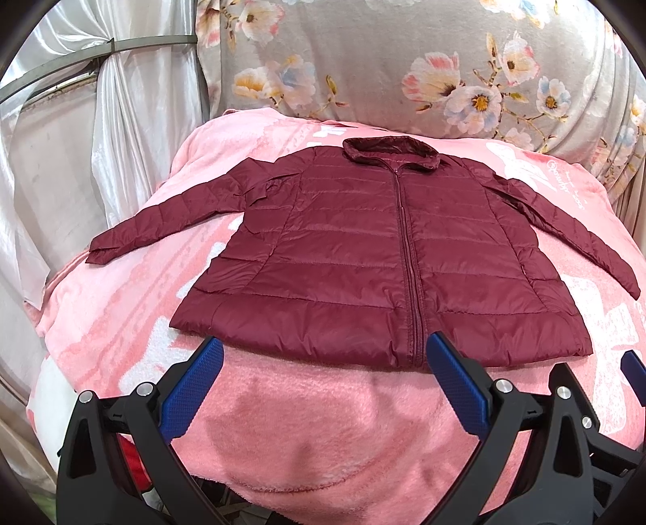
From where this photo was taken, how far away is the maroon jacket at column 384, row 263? 281 millimetres
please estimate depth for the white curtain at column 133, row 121 405 millimetres
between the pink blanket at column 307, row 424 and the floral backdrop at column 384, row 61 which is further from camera the floral backdrop
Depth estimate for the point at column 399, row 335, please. 197 millimetres
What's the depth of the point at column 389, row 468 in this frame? 142 millimetres
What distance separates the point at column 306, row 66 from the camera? 590 millimetres
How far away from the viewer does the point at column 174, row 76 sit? 476 millimetres
